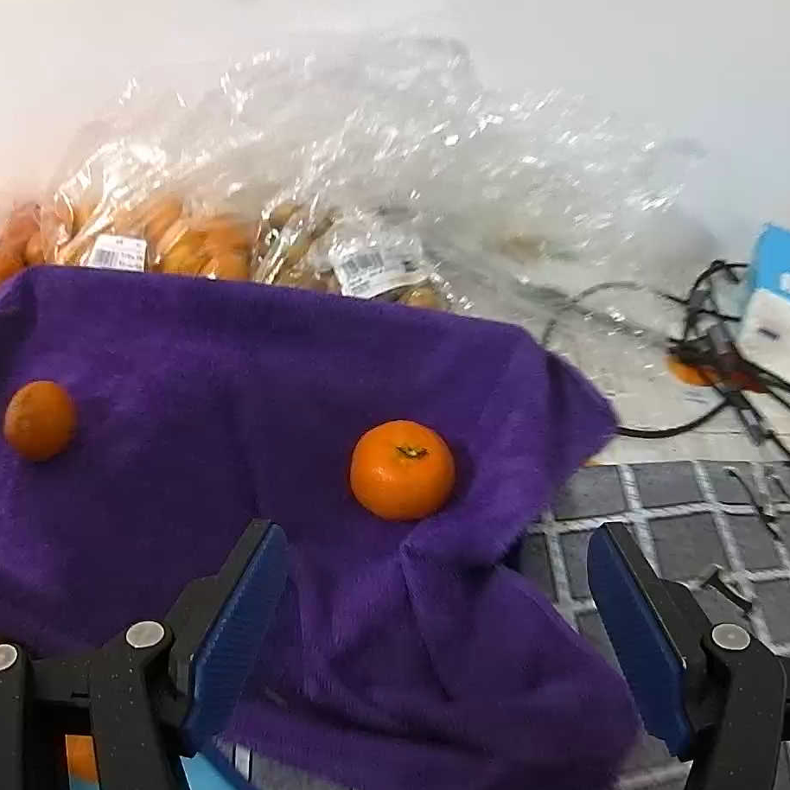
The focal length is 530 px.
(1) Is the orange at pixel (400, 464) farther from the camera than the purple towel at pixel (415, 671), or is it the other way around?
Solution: the orange
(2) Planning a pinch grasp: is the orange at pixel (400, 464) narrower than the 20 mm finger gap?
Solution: no
